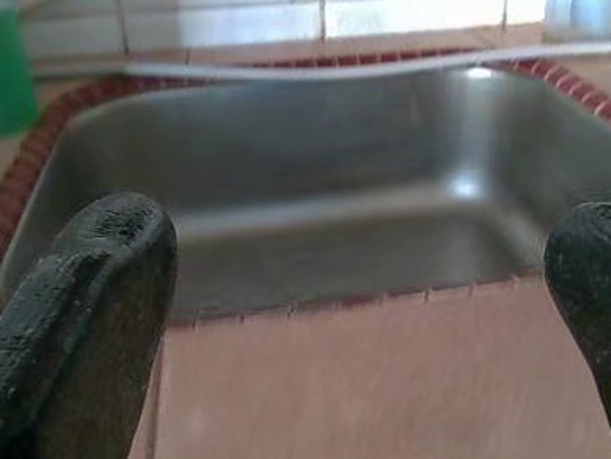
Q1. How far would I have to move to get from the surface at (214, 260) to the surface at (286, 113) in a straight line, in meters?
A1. Around 0.144 m

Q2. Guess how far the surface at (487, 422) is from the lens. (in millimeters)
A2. Around 210 mm

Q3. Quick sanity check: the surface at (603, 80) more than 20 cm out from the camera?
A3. Yes

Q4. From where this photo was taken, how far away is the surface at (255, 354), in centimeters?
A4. Around 24.3 cm

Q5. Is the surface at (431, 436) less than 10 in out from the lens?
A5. Yes

